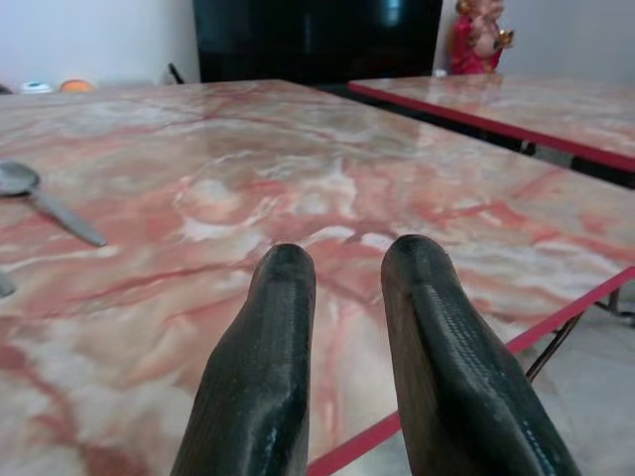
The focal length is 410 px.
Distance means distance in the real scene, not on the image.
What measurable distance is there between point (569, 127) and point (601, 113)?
197 millimetres

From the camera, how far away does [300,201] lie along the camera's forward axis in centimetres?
36.5

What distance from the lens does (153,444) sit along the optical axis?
0.528ft

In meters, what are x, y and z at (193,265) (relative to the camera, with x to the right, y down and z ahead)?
(-0.088, 0.021, 0.271)

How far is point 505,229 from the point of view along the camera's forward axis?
33.3 centimetres

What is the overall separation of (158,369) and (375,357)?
0.109m

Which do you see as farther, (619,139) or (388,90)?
(388,90)

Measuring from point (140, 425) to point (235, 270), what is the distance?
11.7 cm

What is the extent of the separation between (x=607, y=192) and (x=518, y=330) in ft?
0.933

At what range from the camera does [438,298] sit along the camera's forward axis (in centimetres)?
7.1

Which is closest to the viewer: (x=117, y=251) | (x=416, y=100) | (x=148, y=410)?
(x=148, y=410)

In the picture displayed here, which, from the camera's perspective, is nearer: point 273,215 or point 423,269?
point 423,269

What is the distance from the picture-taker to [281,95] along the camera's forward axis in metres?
0.801

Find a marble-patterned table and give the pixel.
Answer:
[299,169]

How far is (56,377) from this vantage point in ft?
0.615

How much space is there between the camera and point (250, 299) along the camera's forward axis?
0.076 m

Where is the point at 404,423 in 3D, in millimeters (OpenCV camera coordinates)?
(16, 38, 79)

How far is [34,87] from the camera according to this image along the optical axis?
44.37 inches
